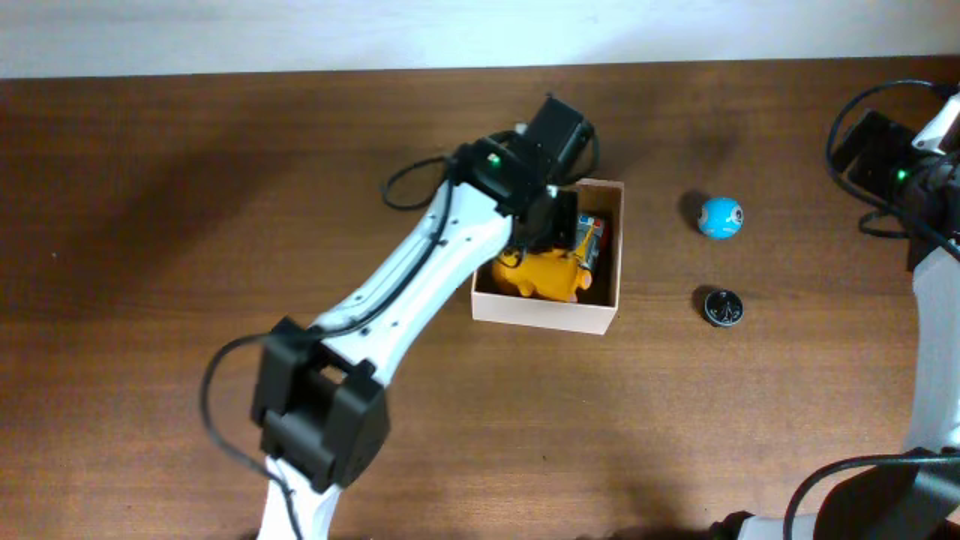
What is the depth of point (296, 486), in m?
0.55
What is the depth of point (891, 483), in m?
0.43
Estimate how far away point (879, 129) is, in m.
0.68
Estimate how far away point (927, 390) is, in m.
0.47
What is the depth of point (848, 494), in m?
0.47
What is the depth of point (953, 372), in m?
0.45
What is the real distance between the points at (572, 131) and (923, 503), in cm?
39.3
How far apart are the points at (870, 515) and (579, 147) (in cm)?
38.2
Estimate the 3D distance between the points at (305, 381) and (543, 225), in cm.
29.6
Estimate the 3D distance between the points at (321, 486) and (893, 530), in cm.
39.0
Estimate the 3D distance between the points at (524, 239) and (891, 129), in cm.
37.1
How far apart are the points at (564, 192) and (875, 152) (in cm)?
30.7
